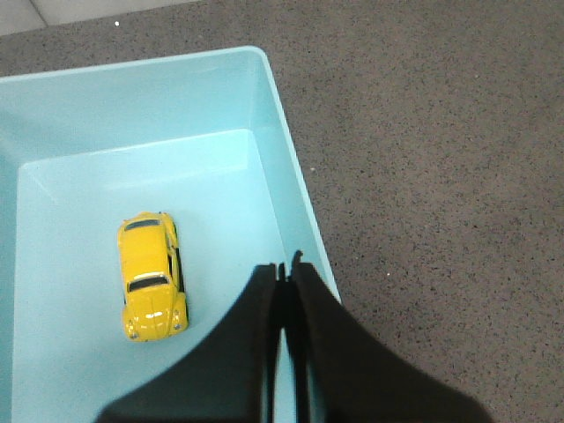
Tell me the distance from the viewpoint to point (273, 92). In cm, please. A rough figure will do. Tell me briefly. Along the camera's viewing axis, point (273, 92) is 34 centimeters out.
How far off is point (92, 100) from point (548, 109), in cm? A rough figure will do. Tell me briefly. From point (548, 109) to point (92, 100) it is 47 centimeters.
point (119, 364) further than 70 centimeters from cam No
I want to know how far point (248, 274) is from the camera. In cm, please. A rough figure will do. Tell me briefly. Point (248, 274) has a depth from the camera of 37 centimeters.
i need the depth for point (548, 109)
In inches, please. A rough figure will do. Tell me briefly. From the viewpoint of this photo, point (548, 109) is 19 inches away.
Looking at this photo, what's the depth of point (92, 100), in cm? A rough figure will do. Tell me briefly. From the viewpoint of this photo, point (92, 100) is 36 centimeters away.
